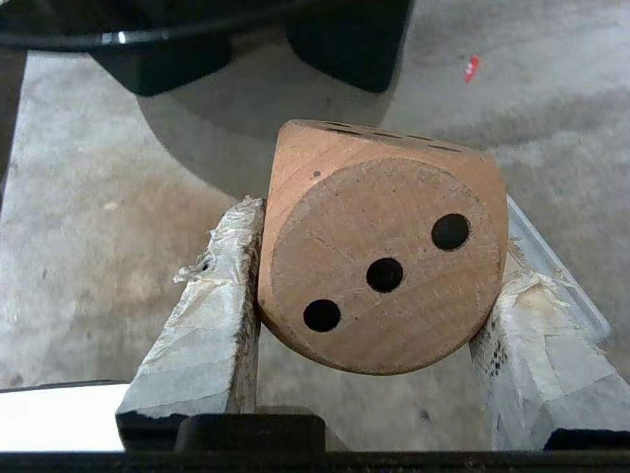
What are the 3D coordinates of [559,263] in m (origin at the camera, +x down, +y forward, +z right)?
(0.044, 0.658, 0.388)

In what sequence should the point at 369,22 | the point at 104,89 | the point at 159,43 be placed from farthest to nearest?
the point at 104,89, the point at 369,22, the point at 159,43

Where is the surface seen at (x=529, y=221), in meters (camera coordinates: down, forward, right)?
(-0.025, 0.694, 0.357)

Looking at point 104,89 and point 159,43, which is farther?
point 104,89

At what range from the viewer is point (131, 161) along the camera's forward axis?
0.87m

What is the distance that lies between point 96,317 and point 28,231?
0.26m

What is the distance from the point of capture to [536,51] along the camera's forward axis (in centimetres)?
82.9

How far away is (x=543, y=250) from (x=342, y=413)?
40.7 cm

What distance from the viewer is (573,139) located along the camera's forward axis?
74.1 cm

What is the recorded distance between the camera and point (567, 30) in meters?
0.84

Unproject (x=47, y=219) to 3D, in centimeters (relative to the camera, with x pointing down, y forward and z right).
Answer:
(-3.4, 84.4, -53.0)

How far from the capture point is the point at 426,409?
1.996 ft

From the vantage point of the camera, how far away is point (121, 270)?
77.3 centimetres

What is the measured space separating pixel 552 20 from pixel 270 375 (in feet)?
2.92

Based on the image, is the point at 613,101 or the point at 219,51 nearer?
the point at 613,101

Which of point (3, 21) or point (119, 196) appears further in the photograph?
point (119, 196)

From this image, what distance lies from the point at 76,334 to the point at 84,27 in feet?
1.76

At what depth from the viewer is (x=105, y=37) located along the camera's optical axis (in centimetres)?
38.6

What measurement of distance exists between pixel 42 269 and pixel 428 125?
776mm

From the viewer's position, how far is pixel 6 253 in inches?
32.52

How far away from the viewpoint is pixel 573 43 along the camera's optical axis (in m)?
0.83

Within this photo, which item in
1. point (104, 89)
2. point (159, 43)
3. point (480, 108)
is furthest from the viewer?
point (104, 89)

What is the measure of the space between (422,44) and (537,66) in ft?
0.76
